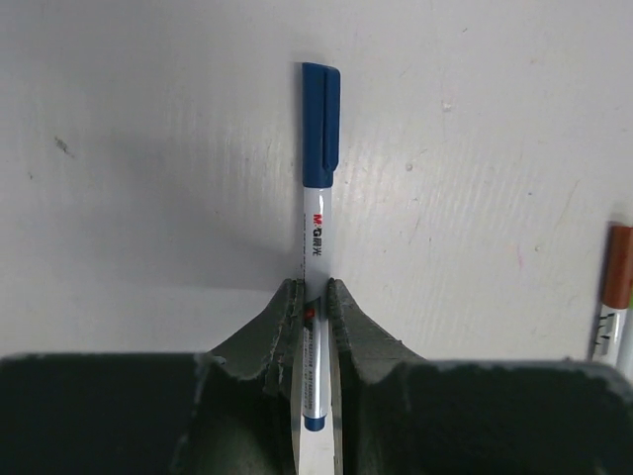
The actual distance between point x=172, y=285 and point x=554, y=147 is close to 168 millimetres.
Point x=423, y=64 has a depth from the camera of 143 millimetres.
Of point x=198, y=71 and point x=513, y=164, the shallower in depth is point x=198, y=71.
